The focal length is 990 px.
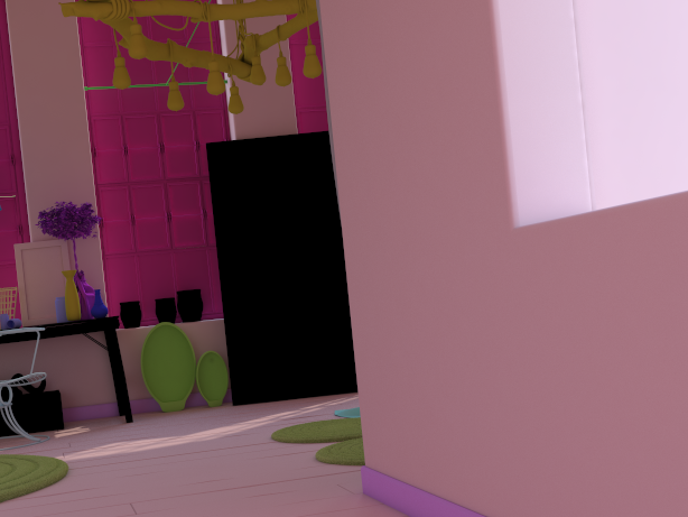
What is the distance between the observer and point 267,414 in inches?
280

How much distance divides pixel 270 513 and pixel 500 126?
1.82 meters

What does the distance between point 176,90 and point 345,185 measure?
8.26ft

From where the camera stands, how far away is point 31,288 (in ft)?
25.6

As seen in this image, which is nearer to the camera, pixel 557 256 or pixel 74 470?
pixel 557 256

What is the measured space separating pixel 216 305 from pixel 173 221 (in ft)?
2.67

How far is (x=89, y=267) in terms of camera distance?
8029 mm

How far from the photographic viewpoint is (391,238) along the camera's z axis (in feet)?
11.4

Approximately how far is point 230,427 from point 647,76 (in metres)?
4.29

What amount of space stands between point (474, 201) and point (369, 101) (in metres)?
0.88

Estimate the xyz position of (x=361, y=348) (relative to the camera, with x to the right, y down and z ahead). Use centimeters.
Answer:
(7, 35, 386)

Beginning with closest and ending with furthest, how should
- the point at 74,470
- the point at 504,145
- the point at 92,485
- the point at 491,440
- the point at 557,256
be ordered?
the point at 557,256 < the point at 504,145 < the point at 491,440 < the point at 92,485 < the point at 74,470

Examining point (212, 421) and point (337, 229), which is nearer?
point (212, 421)

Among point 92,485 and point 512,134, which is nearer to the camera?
point 512,134

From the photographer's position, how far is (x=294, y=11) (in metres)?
5.52

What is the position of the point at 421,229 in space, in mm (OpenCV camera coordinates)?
(245, -90, 3200)

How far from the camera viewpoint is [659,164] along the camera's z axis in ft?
9.39

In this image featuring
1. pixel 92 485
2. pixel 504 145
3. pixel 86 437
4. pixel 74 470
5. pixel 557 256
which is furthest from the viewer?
pixel 86 437

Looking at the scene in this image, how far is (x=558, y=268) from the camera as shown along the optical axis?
2.43m

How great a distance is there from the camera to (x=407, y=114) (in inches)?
128

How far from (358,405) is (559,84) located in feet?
15.5

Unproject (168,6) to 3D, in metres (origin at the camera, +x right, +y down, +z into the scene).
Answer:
(-0.93, -1.33, 5.28)

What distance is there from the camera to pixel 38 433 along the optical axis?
7.23 metres
